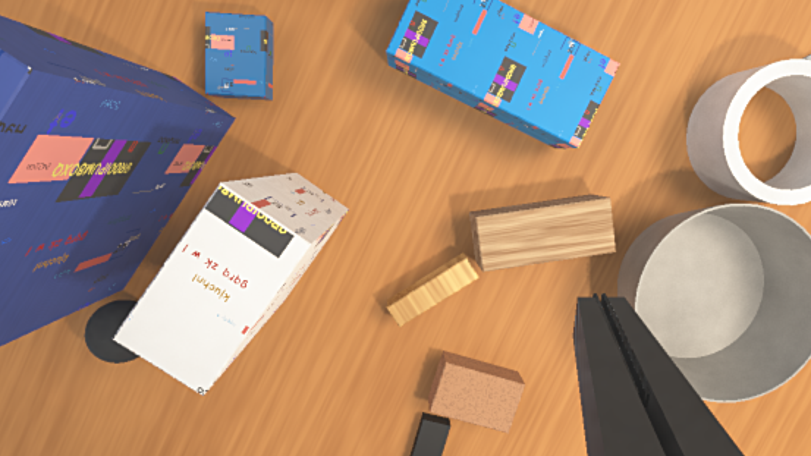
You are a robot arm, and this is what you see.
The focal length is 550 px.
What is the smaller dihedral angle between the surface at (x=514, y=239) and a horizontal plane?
approx. 0°
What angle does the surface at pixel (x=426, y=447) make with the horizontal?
approx. 0°
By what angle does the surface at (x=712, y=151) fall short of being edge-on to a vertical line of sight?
approx. 0°
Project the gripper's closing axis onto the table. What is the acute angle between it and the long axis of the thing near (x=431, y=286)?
approx. 31°
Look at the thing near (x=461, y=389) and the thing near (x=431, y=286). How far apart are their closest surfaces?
approx. 39 mm
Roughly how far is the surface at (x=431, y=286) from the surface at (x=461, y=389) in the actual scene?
approx. 77 mm
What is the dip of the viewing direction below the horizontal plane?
approx. 83°
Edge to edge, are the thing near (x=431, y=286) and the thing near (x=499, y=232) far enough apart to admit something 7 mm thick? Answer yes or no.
no
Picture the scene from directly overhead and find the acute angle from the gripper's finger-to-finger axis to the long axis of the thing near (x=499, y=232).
approx. 7°
